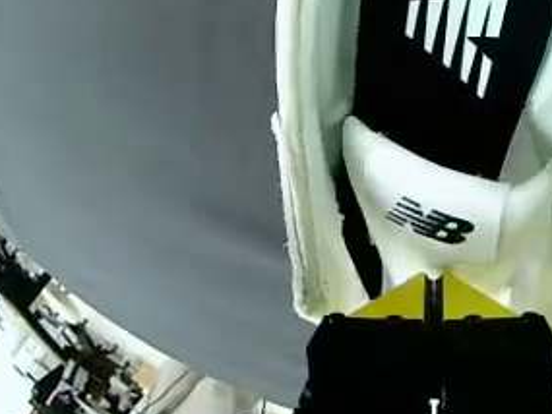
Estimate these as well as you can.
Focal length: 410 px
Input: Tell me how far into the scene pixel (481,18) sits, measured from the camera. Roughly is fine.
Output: about 0.10 m
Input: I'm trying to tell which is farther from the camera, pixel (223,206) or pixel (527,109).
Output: pixel (223,206)
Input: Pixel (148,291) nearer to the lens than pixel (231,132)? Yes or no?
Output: no
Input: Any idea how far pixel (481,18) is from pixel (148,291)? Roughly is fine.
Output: about 0.40 m
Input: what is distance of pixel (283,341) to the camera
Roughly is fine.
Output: about 0.35 m
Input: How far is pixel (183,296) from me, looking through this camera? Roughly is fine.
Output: about 0.38 m
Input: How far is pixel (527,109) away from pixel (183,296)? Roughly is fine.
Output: about 0.34 m
